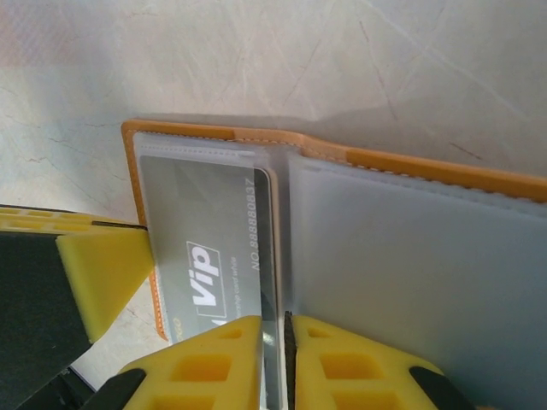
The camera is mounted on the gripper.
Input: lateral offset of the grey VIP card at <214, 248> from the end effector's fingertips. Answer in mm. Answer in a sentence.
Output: Compared with the fingertips, the grey VIP card at <214, 248> sits off to the side by 17 mm left.
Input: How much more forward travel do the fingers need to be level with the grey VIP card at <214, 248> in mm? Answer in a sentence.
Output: Counting only the direction the gripper points, the grey VIP card at <214, 248> is ahead of the jaw tips by 13 mm.
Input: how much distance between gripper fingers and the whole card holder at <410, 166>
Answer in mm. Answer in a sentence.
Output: The gap between the jaw tips and the whole card holder at <410, 166> is about 56 mm.
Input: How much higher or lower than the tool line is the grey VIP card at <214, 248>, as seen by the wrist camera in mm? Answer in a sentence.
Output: In the gripper's frame, the grey VIP card at <214, 248>'s up/down displacement from the approach line is 19 mm up.
